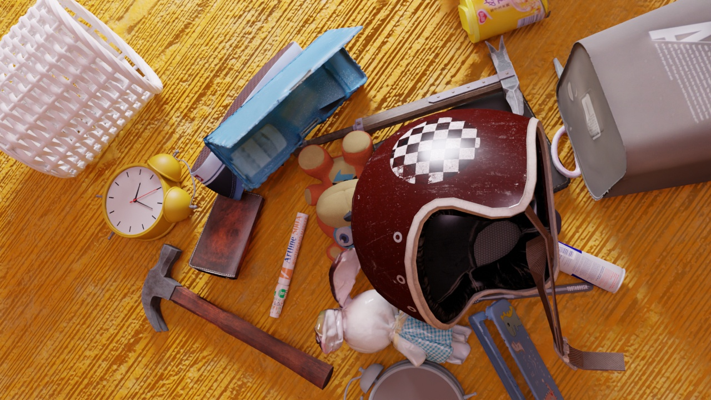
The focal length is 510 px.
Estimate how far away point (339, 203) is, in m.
0.610
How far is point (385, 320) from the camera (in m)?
0.578
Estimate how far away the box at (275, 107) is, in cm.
64.2
